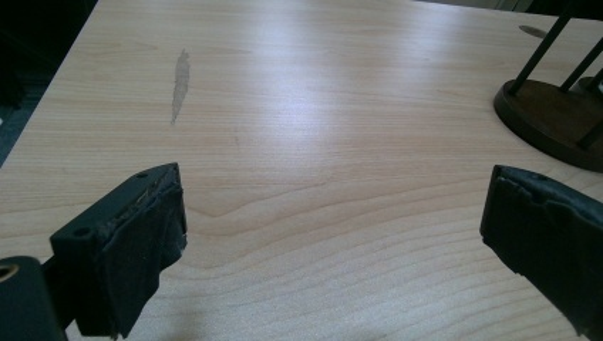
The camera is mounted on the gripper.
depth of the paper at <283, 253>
No paper in this image.
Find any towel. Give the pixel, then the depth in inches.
No towel in this image.
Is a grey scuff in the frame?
Yes.
